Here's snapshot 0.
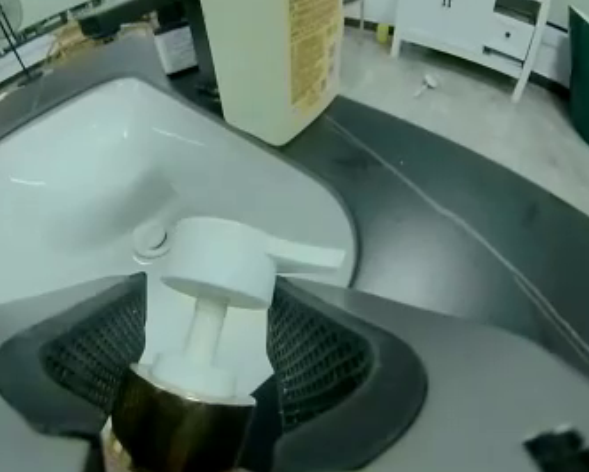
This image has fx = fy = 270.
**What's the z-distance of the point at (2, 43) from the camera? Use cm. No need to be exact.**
154 cm

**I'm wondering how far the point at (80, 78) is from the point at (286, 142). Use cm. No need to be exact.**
41 cm

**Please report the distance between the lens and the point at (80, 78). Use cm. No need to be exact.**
30 cm

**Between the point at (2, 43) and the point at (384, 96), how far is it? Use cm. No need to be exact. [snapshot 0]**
473 cm

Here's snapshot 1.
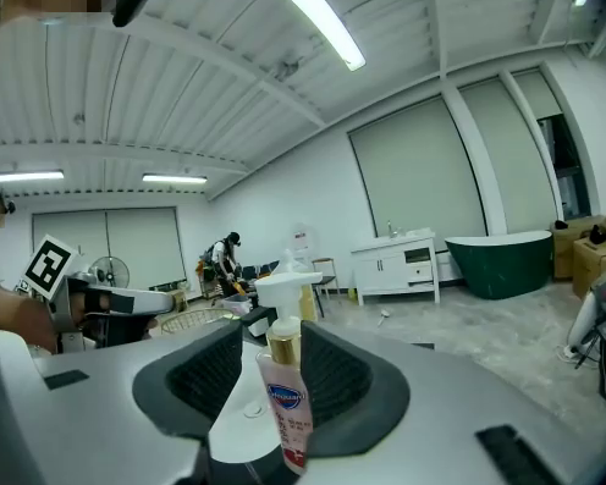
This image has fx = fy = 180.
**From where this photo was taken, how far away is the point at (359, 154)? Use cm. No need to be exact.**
278 cm

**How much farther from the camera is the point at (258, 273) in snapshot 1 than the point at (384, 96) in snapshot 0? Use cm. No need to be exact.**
244 cm

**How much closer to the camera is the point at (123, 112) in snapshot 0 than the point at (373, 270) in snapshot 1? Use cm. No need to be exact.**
202 cm

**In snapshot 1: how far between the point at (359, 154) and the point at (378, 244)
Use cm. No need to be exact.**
153 cm

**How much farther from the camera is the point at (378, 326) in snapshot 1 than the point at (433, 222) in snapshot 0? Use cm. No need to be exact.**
164 cm

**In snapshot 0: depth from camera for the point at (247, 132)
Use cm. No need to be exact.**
22 cm

